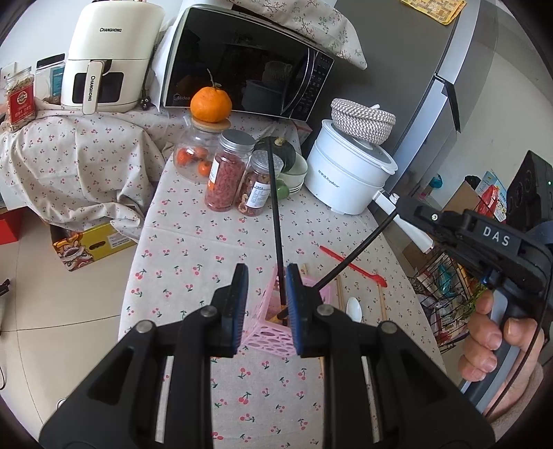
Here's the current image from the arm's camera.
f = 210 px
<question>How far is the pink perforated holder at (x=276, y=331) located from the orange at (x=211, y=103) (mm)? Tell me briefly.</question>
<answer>Between the pink perforated holder at (x=276, y=331) and the orange at (x=211, y=103), the distance is 374 mm.</answer>
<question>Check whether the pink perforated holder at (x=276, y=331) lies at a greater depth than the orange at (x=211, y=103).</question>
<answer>Nope</answer>
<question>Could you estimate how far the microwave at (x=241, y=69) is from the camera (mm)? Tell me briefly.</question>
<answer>The microwave at (x=241, y=69) sits 414 mm from the camera.</answer>
